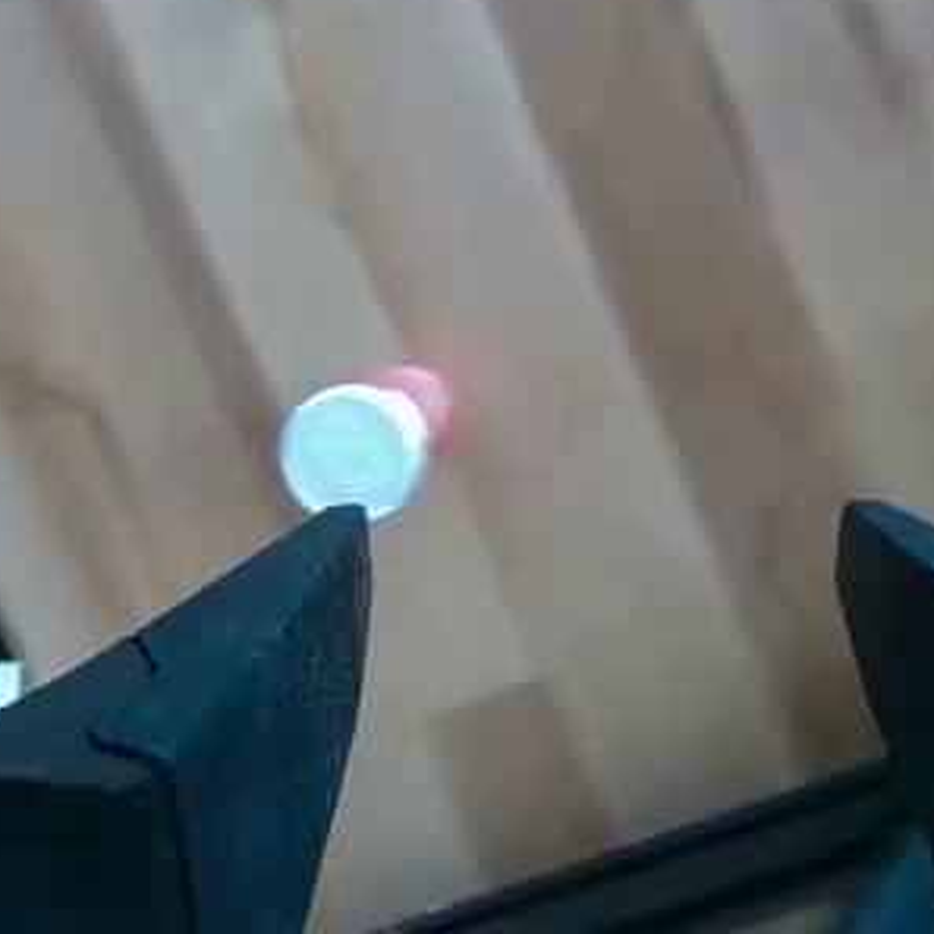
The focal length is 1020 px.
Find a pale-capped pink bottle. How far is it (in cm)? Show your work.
Position in the image: (353, 444)
Opposite edges: (278, 441), (435, 441)
Size in the image = 435 - 278 = 157 px
True size ≈ 3.0 cm
Depth = focal length × true size / size in the image = 1020 × 3.0 / 157 = 19.5 cm
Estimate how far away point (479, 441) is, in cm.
25.8
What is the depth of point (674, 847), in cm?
26.3
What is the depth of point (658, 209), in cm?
24.7
